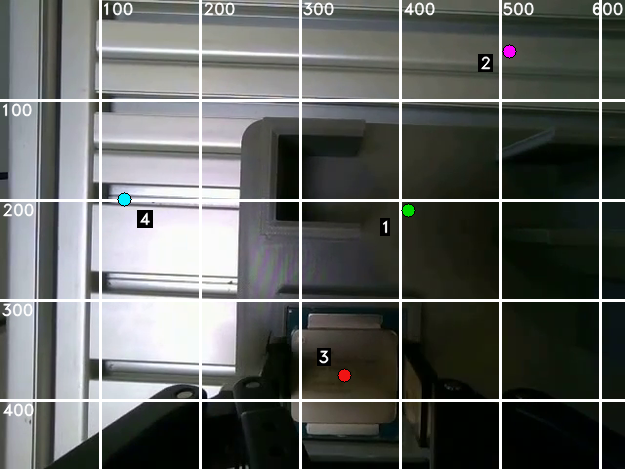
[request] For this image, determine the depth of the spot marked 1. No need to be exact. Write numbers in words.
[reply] sixteen centimetres
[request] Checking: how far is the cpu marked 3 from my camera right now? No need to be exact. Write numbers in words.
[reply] fifteen centimetres
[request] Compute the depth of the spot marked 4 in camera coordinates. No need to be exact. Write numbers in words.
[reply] seventeen centimetres
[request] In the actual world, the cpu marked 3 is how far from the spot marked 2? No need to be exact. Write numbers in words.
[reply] sixteen centimetres
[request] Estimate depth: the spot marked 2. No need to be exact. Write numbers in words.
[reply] seventeen centimetres
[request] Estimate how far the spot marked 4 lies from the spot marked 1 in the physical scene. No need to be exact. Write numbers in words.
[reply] thirteen centimetres
